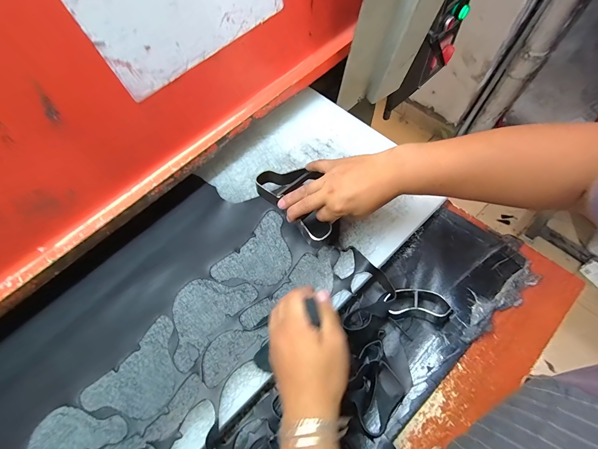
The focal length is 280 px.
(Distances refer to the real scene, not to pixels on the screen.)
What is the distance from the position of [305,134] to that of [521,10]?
4.315 ft

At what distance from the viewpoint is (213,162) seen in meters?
0.51

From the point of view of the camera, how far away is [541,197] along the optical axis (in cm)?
28.6

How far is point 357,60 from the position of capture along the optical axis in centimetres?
51.4

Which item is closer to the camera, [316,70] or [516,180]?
[516,180]

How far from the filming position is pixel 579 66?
1.25 metres

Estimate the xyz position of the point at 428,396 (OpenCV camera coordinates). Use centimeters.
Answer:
(15.7, 20.8, 34.3)

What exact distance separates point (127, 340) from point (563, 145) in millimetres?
558

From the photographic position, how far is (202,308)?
0.40m

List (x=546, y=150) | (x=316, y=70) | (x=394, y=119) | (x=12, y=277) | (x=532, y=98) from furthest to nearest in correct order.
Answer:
(x=394, y=119), (x=532, y=98), (x=316, y=70), (x=12, y=277), (x=546, y=150)

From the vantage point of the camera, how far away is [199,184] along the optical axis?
0.49 meters

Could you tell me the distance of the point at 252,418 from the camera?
36.5 centimetres

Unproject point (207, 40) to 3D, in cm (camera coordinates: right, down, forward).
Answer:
(-11.6, -23.3, 35.9)

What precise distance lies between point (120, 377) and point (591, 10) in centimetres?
185.7

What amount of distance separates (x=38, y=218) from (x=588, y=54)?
6.280 ft

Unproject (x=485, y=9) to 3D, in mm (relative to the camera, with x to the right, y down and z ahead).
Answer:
(791, -911, 1198)

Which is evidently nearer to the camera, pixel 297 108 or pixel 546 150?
pixel 546 150

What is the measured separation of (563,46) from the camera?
1.24m

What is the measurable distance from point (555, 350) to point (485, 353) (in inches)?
49.99

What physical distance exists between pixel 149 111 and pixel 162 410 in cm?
40.2

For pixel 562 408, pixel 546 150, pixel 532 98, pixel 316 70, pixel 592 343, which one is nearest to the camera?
pixel 562 408

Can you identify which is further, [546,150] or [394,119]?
[394,119]

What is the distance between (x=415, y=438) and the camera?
13.19 inches
